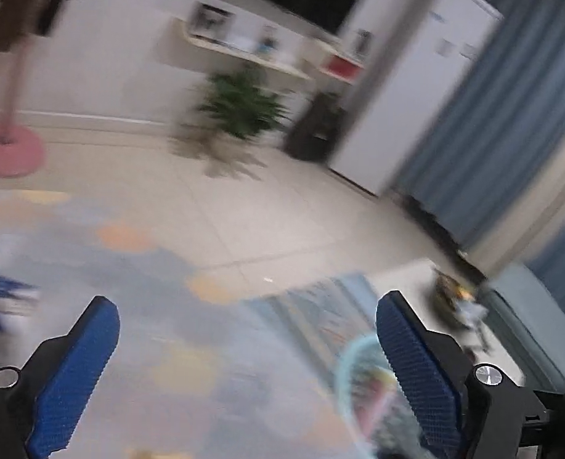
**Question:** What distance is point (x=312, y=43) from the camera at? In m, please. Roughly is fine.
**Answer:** 2.06 m

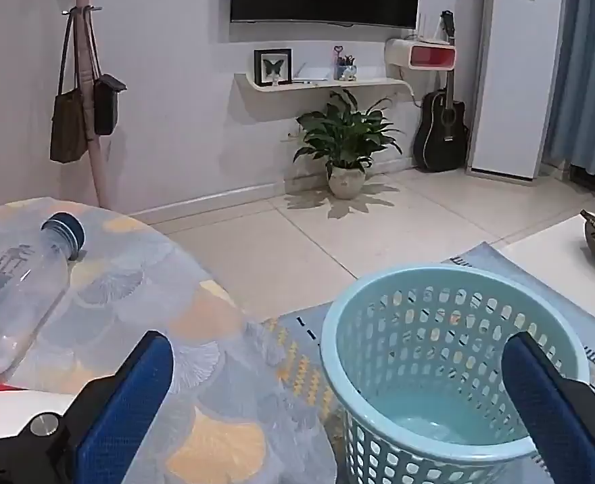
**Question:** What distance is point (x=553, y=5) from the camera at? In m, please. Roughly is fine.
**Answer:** 1.80 m

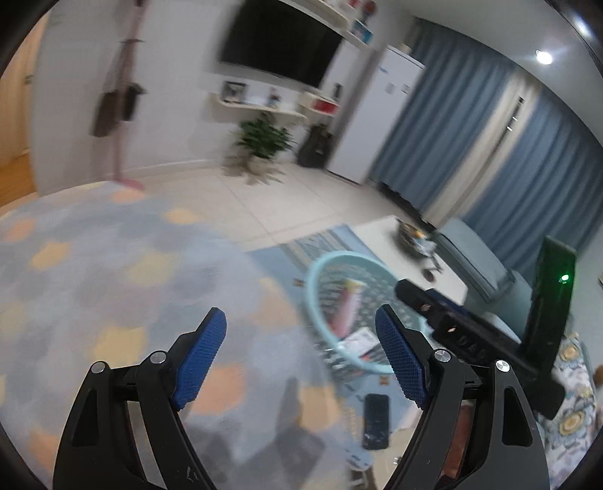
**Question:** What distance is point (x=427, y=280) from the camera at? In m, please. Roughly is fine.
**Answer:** 1.02 m

